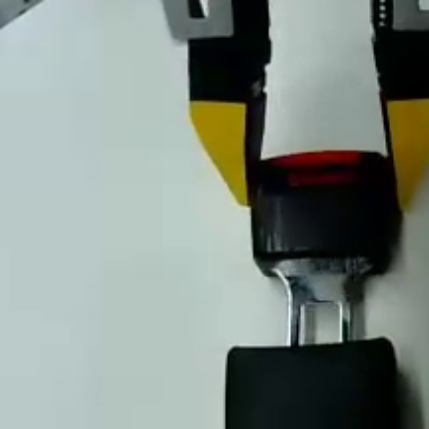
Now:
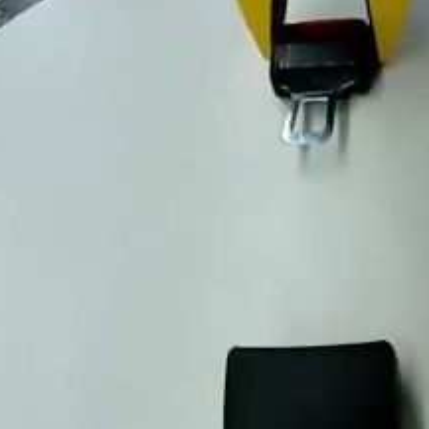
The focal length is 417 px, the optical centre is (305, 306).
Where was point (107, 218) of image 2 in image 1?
[95, 230]
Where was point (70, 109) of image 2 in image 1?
[54, 123]
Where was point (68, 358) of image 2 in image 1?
[61, 371]
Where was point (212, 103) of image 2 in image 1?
hidden
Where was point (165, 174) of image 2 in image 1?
[151, 184]
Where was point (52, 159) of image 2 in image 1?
[38, 173]
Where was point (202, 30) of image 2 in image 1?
hidden
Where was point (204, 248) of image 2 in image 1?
[193, 255]
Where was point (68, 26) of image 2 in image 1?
[49, 40]
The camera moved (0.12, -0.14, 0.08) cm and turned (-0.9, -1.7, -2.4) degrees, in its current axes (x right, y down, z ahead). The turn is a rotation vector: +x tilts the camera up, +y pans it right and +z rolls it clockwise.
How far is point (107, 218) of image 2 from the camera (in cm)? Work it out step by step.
Match in image 1: (95, 230)
Lens distortion: too large to triangulate
Estimated depth ≈ 18.3 cm
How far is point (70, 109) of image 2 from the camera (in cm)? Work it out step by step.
Match in image 1: (54, 123)
Lens distortion: too large to triangulate
Estimated depth ≈ 22.8 cm
